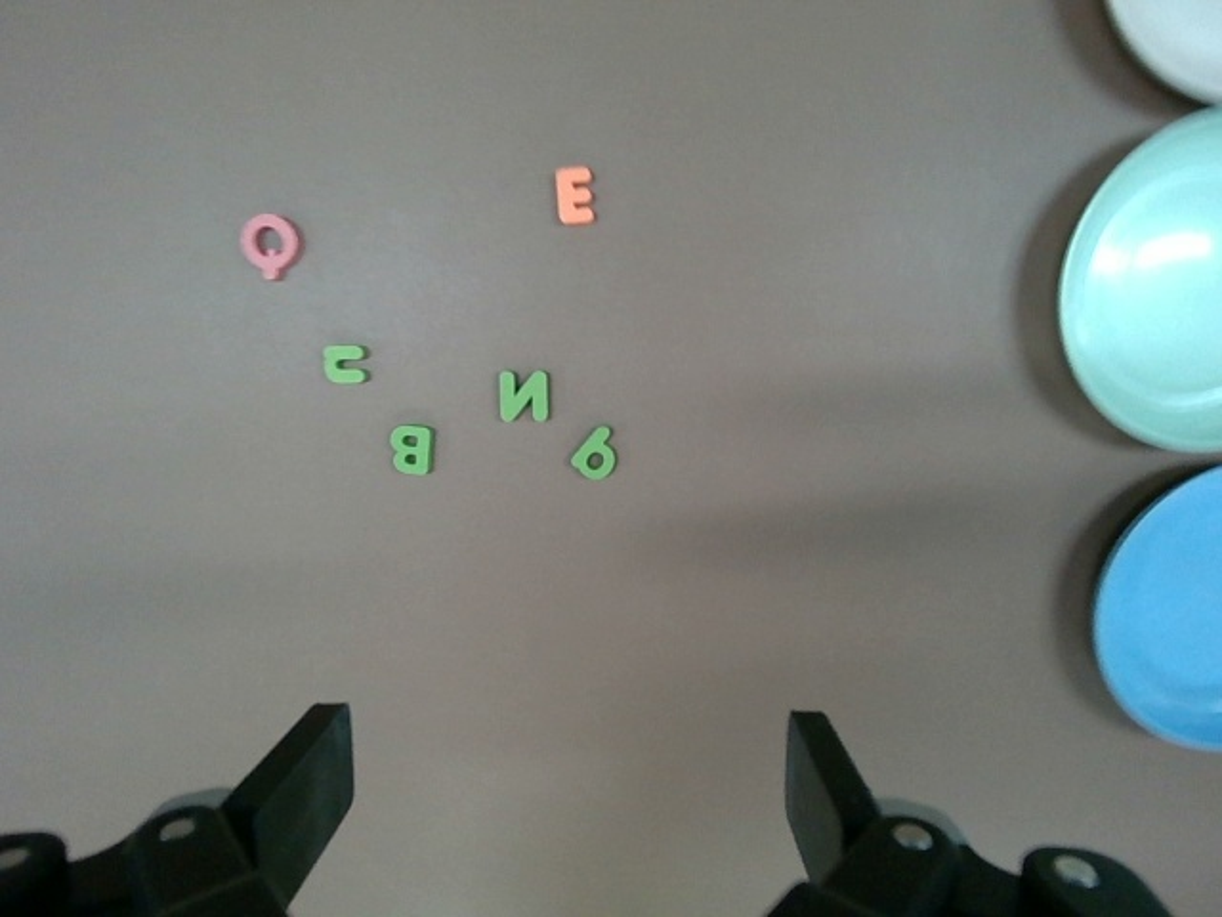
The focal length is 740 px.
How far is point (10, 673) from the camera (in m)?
0.498
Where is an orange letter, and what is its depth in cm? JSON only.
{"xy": [575, 199], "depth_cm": 44.5}
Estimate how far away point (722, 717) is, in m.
0.511
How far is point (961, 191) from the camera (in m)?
0.454
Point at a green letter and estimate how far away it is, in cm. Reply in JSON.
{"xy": [531, 392], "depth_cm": 46.5}
